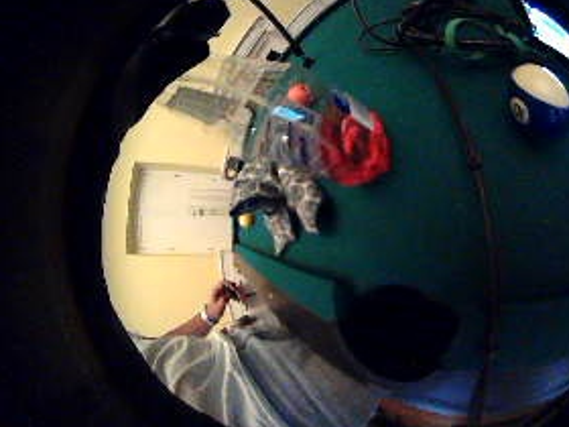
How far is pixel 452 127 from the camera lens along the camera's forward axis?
2.62 inches

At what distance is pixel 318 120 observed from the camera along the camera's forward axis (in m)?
0.109

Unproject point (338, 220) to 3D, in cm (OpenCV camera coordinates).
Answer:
(7.3, 1.0, 20.2)

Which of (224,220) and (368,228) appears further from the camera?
(224,220)

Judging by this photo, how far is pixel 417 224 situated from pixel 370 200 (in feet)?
0.199

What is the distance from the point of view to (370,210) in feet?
0.501

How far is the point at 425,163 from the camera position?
95 millimetres

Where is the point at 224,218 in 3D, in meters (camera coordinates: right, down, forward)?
(-1.564, 0.134, 3.991)

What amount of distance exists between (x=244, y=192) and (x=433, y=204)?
30.0 cm

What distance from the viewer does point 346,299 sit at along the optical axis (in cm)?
15.1

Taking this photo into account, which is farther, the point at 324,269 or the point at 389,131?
the point at 324,269

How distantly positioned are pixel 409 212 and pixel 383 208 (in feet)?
0.099

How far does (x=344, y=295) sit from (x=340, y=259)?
53 millimetres

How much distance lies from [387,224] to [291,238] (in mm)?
189

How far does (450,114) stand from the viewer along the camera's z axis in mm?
66

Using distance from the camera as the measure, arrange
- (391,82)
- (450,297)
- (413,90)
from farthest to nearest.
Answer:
(391,82) > (413,90) > (450,297)

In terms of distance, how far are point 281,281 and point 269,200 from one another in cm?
15.3

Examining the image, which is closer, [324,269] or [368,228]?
[368,228]

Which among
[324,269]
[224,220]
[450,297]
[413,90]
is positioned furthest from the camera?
[224,220]

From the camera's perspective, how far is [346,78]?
0.646 feet

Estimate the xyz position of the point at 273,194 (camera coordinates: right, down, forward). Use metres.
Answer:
(-0.022, -0.036, 0.292)

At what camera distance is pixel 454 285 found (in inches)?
2.52

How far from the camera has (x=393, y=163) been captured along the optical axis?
0.128m
